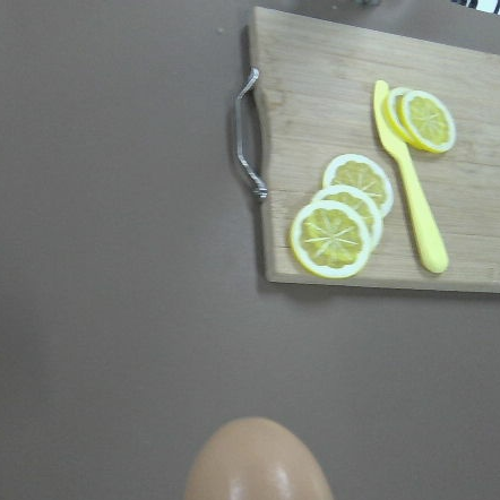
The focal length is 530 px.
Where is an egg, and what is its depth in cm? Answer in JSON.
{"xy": [258, 489], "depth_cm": 13.6}
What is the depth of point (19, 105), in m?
0.362
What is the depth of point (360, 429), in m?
0.345
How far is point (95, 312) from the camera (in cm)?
32.5
